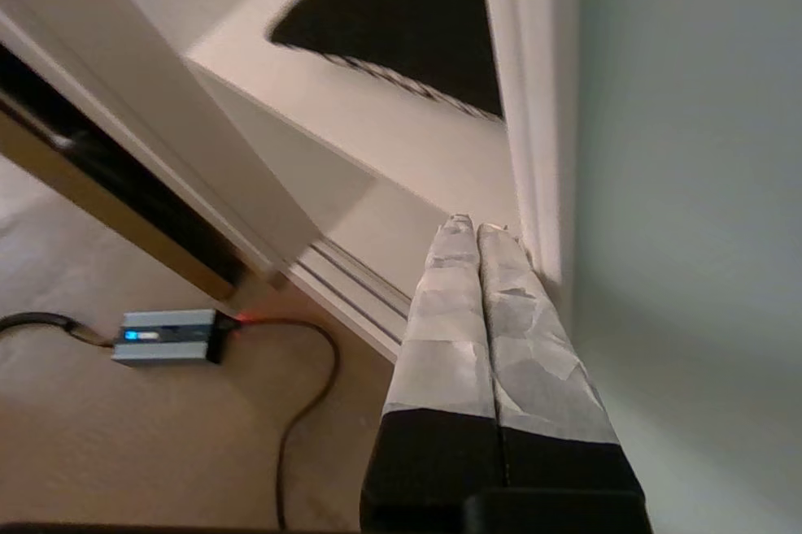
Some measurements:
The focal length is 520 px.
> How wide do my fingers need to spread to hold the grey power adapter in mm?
About 110 mm.
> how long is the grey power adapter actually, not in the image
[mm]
About 228 mm.
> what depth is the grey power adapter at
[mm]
About 1037 mm.
